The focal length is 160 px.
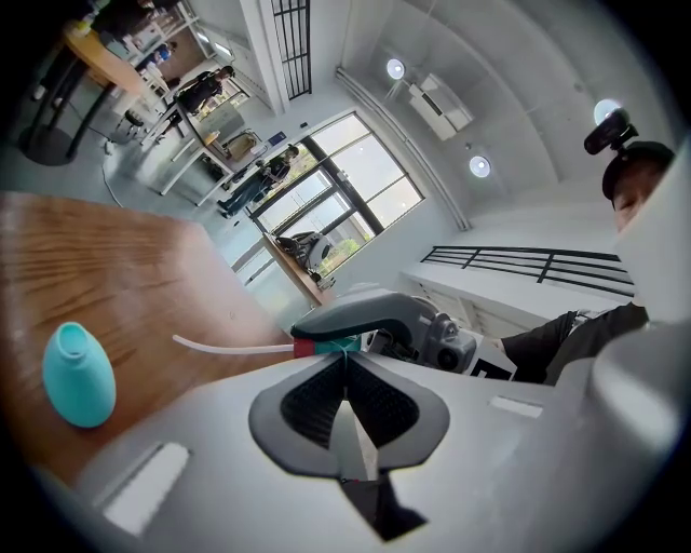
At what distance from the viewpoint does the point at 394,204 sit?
167.71 inches

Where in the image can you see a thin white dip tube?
(234, 350)

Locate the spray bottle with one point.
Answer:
[78, 376]

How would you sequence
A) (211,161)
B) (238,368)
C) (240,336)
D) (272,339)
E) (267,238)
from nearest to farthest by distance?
(238,368) → (240,336) → (272,339) → (267,238) → (211,161)

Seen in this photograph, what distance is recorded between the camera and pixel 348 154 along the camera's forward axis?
12.851 feet

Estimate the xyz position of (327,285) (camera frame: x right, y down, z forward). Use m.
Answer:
(-0.182, 0.147, 1.694)

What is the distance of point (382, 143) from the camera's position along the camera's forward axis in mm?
3941

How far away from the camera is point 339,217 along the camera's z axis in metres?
4.134

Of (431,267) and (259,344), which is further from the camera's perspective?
(431,267)

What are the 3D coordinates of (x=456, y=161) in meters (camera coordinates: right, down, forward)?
(3.181, -3.162, 3.609)

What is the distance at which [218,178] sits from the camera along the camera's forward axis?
3.123 metres

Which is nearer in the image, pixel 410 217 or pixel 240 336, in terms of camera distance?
pixel 240 336

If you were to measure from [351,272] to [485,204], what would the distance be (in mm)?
4340

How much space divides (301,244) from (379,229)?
3.125 metres

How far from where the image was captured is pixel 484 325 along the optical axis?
2606 millimetres

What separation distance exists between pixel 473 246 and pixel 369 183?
303.7cm

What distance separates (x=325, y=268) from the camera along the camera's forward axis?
426.7 cm

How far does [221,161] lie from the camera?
1.451m

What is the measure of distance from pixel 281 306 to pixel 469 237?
483.6cm
